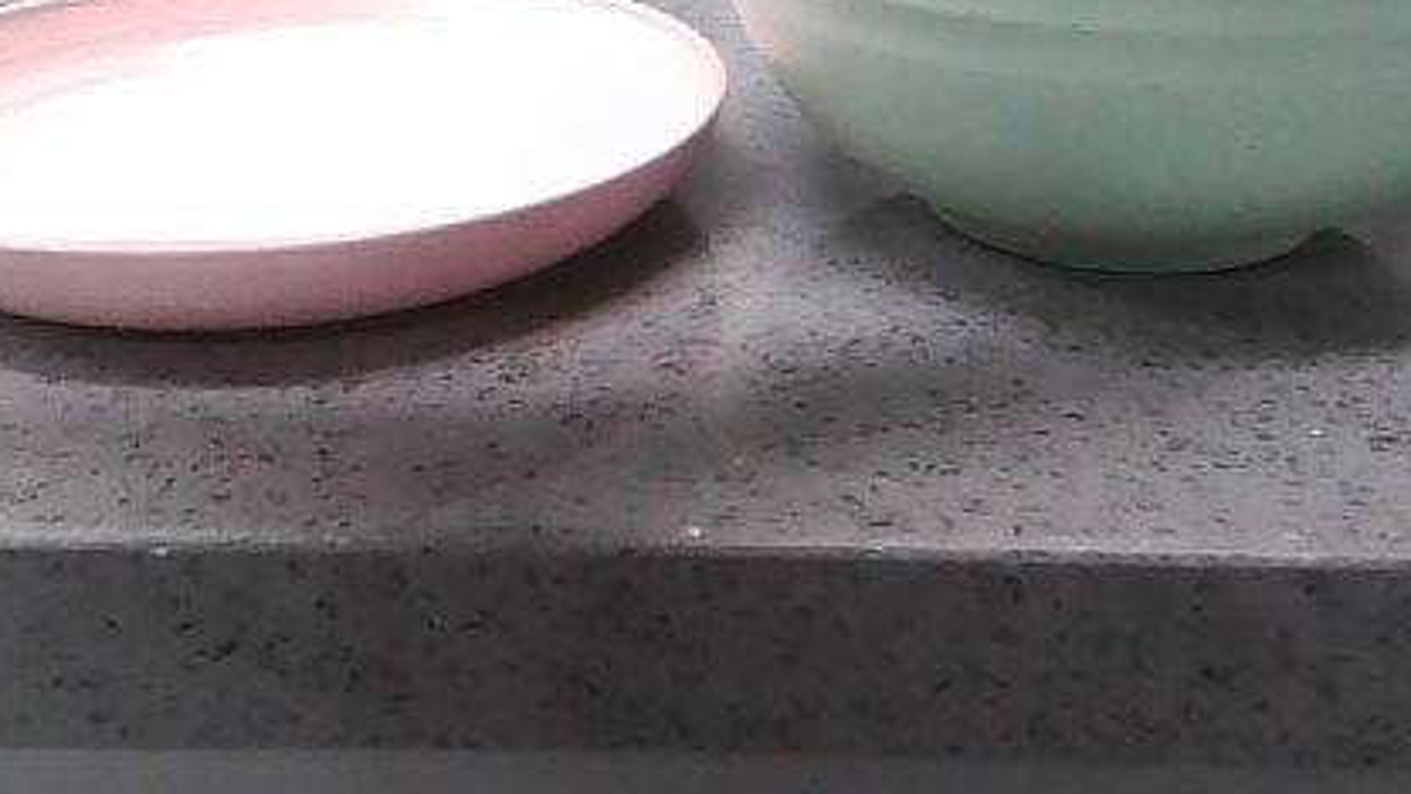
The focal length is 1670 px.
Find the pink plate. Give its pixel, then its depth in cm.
(32, 154), 40.0 cm
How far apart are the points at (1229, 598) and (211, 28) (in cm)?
31.4
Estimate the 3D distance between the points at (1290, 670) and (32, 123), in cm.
31.6
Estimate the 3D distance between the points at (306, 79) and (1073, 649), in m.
0.28
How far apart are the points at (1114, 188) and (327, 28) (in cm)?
24.7
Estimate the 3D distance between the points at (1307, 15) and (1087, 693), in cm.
11.4
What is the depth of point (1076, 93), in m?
0.28
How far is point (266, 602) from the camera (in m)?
0.26
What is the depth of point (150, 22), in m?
0.44
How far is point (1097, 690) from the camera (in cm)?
26.0
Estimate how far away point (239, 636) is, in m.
0.26
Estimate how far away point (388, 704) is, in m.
0.26
